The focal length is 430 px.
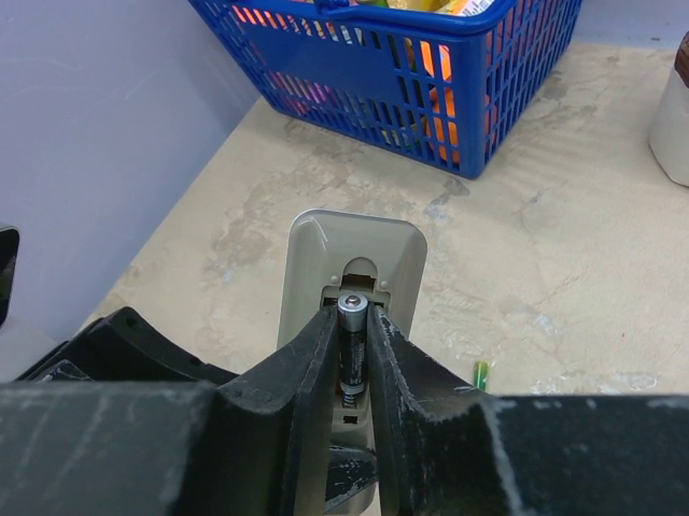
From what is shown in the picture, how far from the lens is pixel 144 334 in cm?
17.9

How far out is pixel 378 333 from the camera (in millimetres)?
114

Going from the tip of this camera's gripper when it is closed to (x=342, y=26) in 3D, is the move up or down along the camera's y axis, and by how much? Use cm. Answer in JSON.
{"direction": "up", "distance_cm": 21.7}

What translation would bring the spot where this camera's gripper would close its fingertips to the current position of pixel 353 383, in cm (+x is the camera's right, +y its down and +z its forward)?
(0.2, 2.5, 0.2)

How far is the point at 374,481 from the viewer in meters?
0.162

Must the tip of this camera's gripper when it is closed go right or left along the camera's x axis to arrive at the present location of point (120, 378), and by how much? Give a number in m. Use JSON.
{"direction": "left", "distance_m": 0.093}

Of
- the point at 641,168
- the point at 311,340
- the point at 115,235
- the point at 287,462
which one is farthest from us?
the point at 115,235

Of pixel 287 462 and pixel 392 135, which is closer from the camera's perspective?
pixel 287 462

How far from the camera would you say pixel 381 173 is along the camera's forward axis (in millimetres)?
500

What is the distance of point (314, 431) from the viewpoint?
0.080 meters

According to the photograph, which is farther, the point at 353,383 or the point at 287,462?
the point at 353,383

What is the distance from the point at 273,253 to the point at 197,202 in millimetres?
160

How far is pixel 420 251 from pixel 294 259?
4.4cm

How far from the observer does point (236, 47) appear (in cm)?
50.5

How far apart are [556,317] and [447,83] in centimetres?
21.9

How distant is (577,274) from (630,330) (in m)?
0.062

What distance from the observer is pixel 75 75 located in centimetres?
47.3

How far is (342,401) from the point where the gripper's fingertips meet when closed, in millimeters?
34

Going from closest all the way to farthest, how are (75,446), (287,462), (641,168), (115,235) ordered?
(75,446)
(287,462)
(641,168)
(115,235)

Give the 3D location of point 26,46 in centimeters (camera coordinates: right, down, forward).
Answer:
(-33.5, -22.4, 43.0)

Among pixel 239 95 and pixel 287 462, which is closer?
pixel 287 462

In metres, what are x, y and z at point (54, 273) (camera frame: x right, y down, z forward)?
(-0.374, 0.011, 0.525)

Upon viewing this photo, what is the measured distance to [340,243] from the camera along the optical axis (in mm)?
143

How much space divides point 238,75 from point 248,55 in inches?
6.39

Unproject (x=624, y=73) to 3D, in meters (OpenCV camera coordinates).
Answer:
(0.301, -0.212, 0.463)

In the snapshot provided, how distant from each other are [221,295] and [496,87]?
35.7 centimetres

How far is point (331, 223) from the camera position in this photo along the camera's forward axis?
5.68 inches
